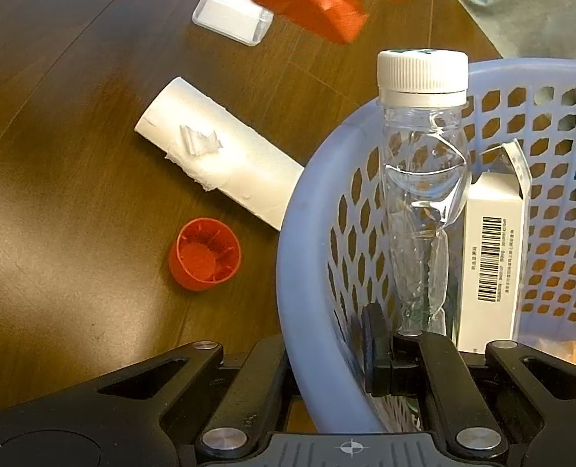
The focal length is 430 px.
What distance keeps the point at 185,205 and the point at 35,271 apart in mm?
93

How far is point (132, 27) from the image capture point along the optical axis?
258 mm

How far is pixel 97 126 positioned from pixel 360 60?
0.827ft

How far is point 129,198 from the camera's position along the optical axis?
226 mm

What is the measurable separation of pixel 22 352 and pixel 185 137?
14.2 cm

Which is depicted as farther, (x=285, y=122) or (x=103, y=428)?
(x=285, y=122)

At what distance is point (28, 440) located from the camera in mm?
56

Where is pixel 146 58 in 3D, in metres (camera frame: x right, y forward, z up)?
(-0.094, 0.258, 0.112)

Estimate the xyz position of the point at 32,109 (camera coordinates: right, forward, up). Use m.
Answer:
(-0.143, 0.206, 0.066)

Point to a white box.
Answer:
(494, 249)

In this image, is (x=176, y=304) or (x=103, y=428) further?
(x=176, y=304)

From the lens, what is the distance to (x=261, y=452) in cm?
5.9

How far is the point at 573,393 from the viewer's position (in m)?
0.067

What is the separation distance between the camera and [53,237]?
19.5 cm

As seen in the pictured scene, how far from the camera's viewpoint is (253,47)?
311 millimetres

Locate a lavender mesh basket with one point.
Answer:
(293, 227)

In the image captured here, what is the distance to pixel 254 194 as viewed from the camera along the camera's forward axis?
0.838 ft

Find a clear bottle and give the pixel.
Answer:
(422, 186)

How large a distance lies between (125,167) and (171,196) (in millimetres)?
31
